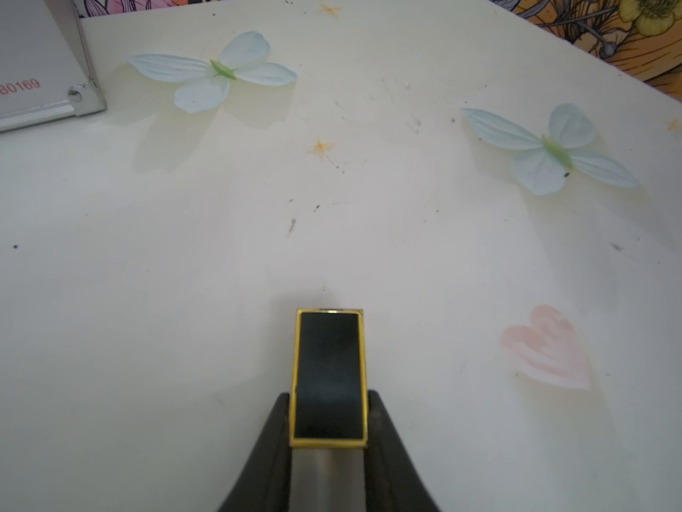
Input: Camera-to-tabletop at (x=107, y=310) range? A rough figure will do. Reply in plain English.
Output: In camera coordinates, the tabletop at (x=107, y=310) has a depth of 11 centimetres.
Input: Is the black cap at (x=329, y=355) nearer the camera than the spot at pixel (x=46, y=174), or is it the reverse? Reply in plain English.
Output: Measured from the camera, the closer of the black cap at (x=329, y=355) and the spot at pixel (x=46, y=174) is the black cap at (x=329, y=355).
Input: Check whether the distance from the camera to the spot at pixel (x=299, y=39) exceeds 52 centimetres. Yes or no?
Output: No.
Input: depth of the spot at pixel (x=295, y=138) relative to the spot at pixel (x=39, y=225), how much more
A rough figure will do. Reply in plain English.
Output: The extra depth of the spot at pixel (x=295, y=138) over the spot at pixel (x=39, y=225) is 5 centimetres.
